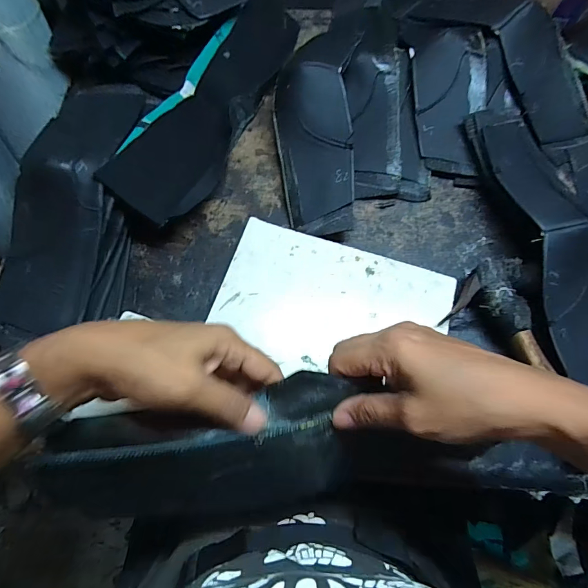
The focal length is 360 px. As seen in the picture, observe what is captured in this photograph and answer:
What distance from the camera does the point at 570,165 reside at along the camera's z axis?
0.430 m

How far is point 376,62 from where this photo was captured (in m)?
0.428

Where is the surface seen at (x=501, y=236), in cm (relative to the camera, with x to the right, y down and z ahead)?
(22.7, -6.3, 39.2)

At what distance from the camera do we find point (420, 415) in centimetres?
19.5

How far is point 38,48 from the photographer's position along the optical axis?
0.421 metres

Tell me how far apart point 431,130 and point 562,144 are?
0.169m

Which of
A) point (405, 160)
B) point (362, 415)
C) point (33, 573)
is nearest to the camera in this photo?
point (362, 415)

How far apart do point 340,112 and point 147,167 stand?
0.211 meters

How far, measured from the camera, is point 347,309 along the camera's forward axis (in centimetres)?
34.8

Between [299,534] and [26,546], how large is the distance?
3.404 feet

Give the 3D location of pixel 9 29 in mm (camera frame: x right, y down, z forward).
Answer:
(-306, -284, 386)

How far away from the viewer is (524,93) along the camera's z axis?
424 millimetres

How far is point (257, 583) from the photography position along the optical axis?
198 mm

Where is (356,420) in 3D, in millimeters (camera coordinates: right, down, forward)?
(40, 81, 230)

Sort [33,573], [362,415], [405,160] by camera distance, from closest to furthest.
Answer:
[362,415], [405,160], [33,573]

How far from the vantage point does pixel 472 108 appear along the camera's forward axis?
0.420m

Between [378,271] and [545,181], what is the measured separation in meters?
0.211

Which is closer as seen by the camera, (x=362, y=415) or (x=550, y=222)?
(x=362, y=415)

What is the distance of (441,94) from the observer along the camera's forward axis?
16.79 inches

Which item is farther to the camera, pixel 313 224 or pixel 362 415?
pixel 313 224

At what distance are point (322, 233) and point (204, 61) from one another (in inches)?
10.02

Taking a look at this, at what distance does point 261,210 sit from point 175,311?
148mm
